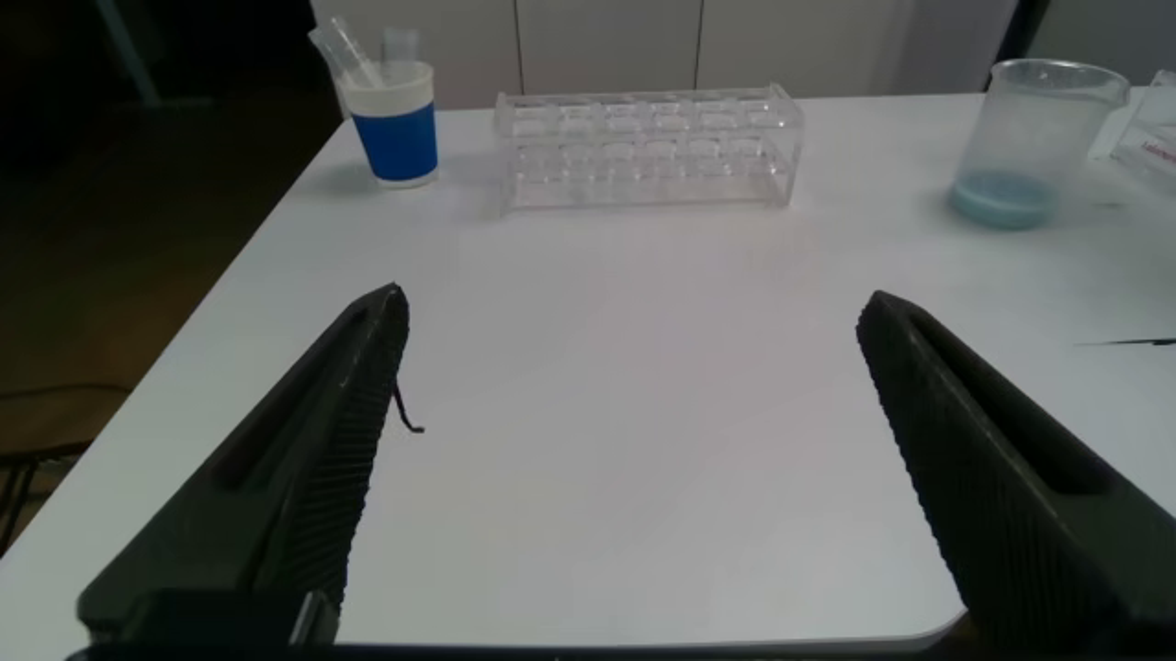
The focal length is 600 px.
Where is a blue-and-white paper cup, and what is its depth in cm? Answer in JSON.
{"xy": [390, 109], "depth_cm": 48.0}
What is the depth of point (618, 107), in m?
0.490
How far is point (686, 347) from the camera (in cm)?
35.9
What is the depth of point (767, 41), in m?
1.215
